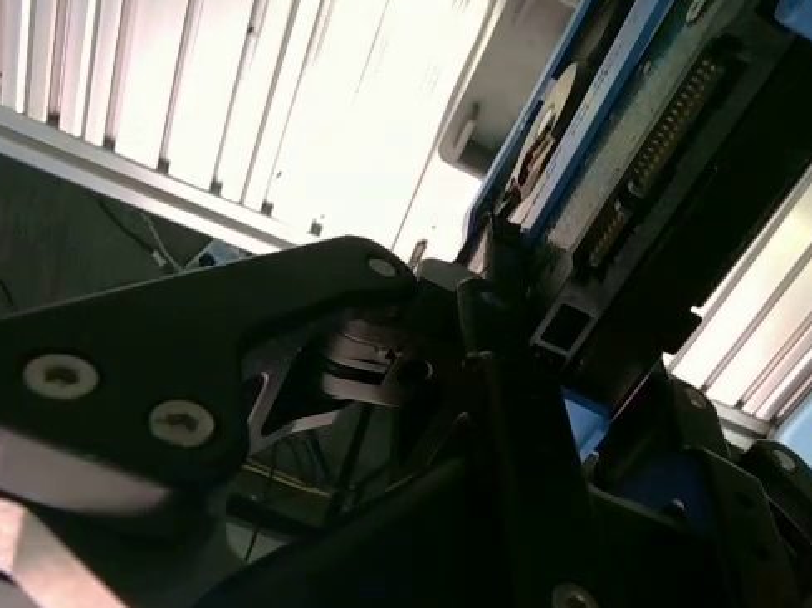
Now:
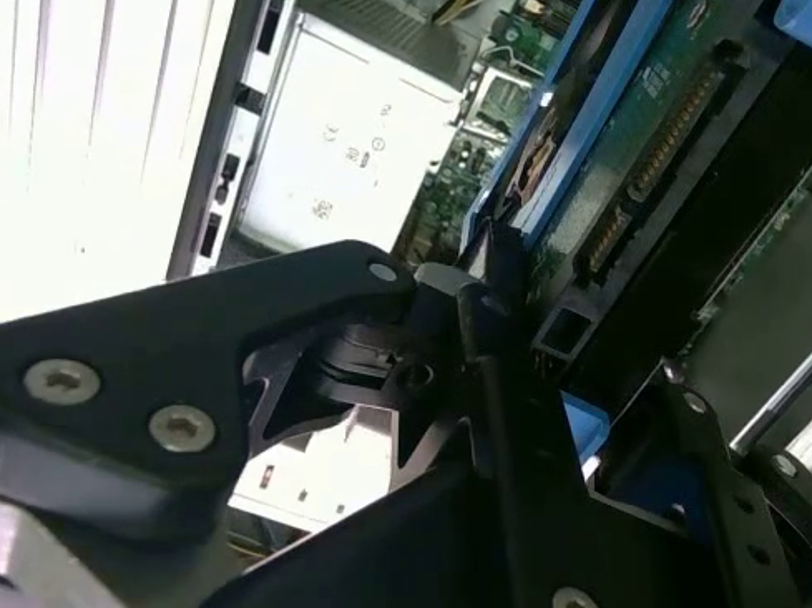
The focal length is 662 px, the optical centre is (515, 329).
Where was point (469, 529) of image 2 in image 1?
on the gripper
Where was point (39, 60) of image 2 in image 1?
out of view
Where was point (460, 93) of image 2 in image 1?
out of view
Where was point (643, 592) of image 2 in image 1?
on the gripper
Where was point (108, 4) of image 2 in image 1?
out of view
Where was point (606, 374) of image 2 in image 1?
moved
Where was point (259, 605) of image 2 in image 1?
on the gripper
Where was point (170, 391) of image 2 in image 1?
on the gripper
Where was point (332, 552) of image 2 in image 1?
on the gripper
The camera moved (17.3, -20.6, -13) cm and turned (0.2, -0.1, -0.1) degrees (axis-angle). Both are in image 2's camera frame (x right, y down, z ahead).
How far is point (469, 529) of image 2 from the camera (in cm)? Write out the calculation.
Match in image 1: it moves with the camera, so can't triangulate
Depth by eye: about 7.7 cm
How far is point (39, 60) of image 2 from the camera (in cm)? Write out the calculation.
Match in image 1: out of view, so can't triangulate
Depth by eye: about 45.4 cm
